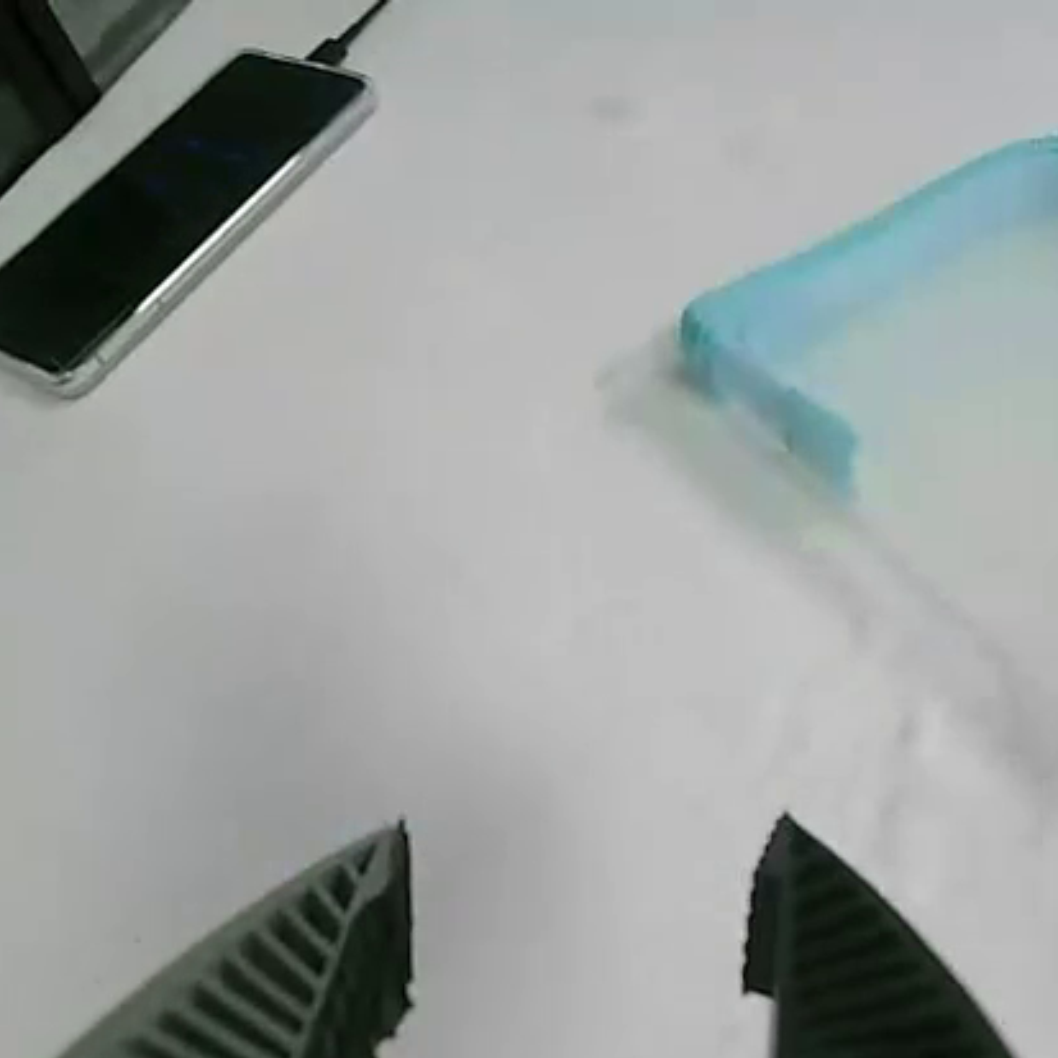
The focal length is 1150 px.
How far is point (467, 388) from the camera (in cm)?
34.9
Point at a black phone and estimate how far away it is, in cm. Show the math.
Position in the image: (162, 216)
Edge pixels: (10, 360), (342, 59)
Span in pixels = √((342 − 10)² + (360 − 59)²) = 448 px
Physical span ≈ 18.2 cm
Depth = focal length × physical span / span in pixels = 1150 × 18.2 / 448 = 46.7 cm
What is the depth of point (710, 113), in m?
0.38
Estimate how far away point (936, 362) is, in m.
0.30
